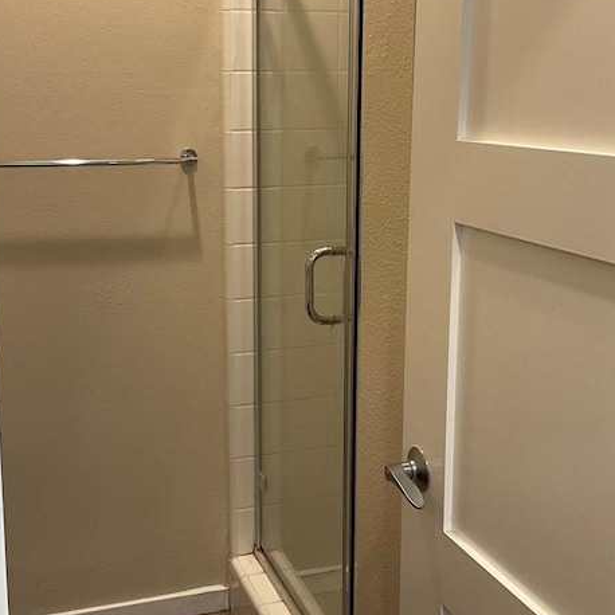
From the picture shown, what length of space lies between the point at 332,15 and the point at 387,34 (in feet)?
1.08

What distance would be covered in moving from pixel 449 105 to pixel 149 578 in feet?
5.87

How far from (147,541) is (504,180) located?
1.76m

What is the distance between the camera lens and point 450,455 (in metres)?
1.23

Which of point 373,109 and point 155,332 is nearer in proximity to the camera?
point 373,109

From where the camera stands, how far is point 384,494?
1.65 metres

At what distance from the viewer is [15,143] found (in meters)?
2.13

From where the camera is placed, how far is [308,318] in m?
2.07

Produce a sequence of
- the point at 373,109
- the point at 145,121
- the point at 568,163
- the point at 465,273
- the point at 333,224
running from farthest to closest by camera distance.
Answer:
the point at 145,121, the point at 333,224, the point at 373,109, the point at 465,273, the point at 568,163

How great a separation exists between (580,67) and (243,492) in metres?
1.80

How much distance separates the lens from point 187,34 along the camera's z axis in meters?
2.20

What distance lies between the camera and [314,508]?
212cm

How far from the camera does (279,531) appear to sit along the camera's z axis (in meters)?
2.38

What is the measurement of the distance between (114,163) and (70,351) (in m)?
0.49

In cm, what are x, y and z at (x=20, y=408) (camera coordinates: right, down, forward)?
(-72, 25, 227)

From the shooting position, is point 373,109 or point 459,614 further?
point 373,109

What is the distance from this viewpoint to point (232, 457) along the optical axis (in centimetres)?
247

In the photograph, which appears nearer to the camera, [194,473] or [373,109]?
[373,109]

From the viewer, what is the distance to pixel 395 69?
1478 mm

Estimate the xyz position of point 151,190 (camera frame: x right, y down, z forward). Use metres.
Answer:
(-0.39, -0.29, 2.25)

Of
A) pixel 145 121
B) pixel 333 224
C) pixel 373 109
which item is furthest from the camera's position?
pixel 145 121

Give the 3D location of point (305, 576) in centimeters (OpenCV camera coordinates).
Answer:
(-1, 64, 220)

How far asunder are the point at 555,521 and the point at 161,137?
1.51 meters
